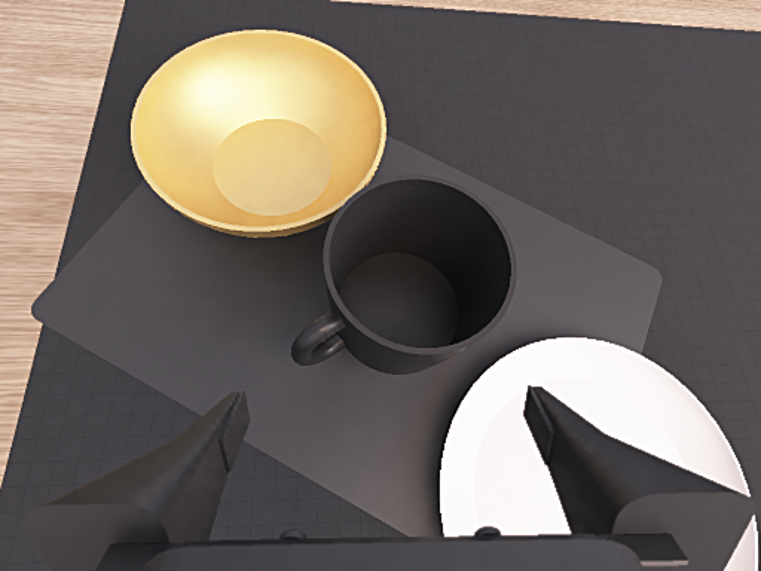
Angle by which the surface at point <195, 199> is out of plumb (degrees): 42
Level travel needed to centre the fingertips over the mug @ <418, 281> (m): 0.076
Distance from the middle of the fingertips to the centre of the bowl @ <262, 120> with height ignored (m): 0.188
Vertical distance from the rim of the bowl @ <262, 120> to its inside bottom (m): 0.045
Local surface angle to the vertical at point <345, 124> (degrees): 45
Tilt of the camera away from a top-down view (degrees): 21
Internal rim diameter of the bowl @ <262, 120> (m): 0.147
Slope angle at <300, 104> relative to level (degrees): 40
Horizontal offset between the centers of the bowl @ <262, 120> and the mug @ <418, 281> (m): 0.137
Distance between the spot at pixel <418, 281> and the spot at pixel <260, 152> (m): 0.147
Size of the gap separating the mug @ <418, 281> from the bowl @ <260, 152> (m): 0.014
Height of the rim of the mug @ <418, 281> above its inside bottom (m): 0.082
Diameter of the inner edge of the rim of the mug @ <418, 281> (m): 0.088
